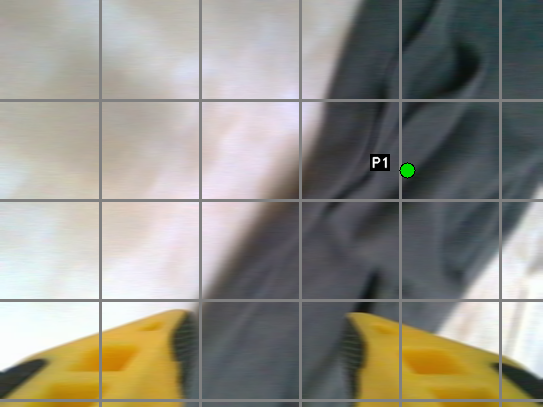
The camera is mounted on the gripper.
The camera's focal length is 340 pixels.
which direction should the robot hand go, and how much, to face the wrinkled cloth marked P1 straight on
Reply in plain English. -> I'd say 7.9 centimetres right and 0.7 centimetres up.
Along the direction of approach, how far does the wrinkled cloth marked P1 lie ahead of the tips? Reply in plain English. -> Estimated 11.1 centimetres.
